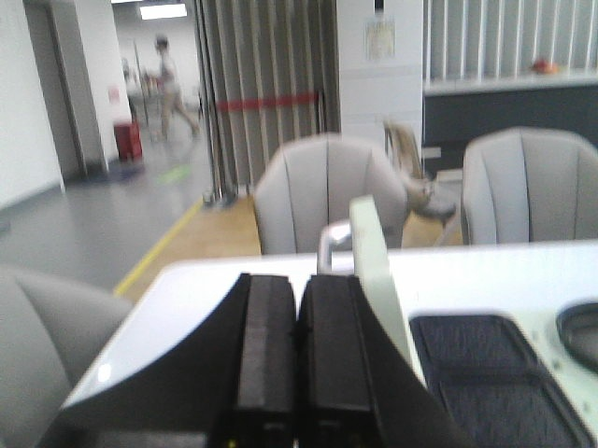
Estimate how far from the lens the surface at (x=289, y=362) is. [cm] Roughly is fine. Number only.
8
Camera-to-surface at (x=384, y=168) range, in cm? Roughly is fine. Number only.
147
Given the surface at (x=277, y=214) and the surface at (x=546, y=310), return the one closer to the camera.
surface at (x=546, y=310)
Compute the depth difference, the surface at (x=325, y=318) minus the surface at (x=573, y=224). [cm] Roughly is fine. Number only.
-131
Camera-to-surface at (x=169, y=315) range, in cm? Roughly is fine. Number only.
81
